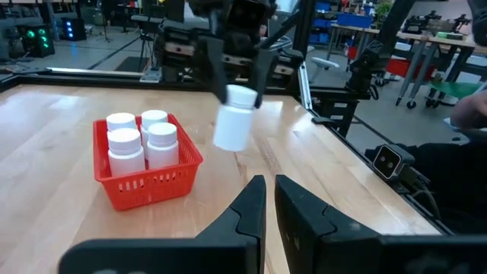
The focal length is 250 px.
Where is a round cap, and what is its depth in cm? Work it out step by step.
Pixel: (163, 132)
Opposite edges: (148, 134), (176, 134)
Size in the image = 176 - 148 = 28 px
Physical size ≈ 3.2 cm
Depth = focal length × physical size / size in the image = 250 × 3.2 / 28 = 28.6 cm
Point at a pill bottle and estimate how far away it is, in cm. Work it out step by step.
Pixel: (236, 111)
Opposite edges: (228, 150), (241, 86)
Size in the image = √((241 - 228)² + (150 - 86)²) = 65 px
Physical size ≈ 7.1 cm
Depth = focal length × physical size / size in the image = 250 × 7.1 / 65 = 27.3 cm
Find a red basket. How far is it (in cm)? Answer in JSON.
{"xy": [148, 186], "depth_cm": 27.8}
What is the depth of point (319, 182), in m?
0.386
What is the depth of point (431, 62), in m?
3.462
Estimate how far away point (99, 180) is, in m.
0.244
